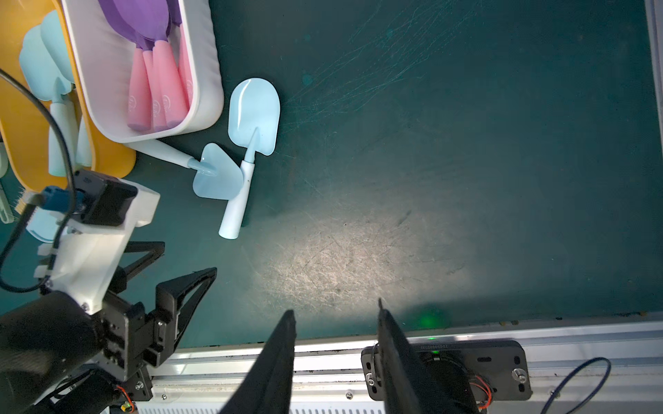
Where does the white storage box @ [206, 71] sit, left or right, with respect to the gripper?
Looks like left.
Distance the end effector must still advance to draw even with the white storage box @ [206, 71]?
24.1 cm or so.
